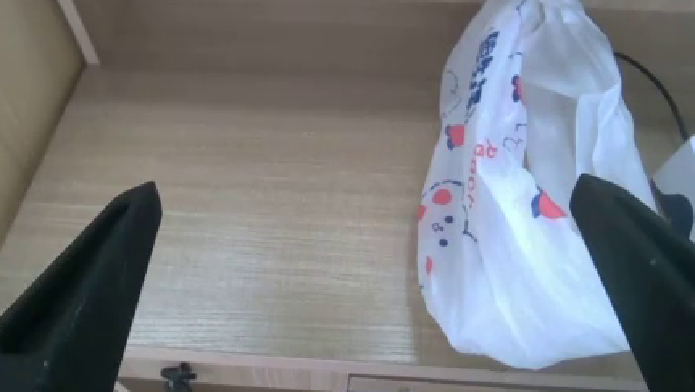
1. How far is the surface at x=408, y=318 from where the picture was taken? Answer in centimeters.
42.1 cm
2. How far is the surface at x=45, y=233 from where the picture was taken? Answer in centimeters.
44.5 cm
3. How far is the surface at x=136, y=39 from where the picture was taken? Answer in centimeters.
59.9 cm
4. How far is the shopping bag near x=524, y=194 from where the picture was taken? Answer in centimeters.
33.4 cm
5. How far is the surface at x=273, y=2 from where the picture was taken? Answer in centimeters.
65.1 cm
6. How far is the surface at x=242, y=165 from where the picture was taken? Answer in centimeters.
50.0 cm
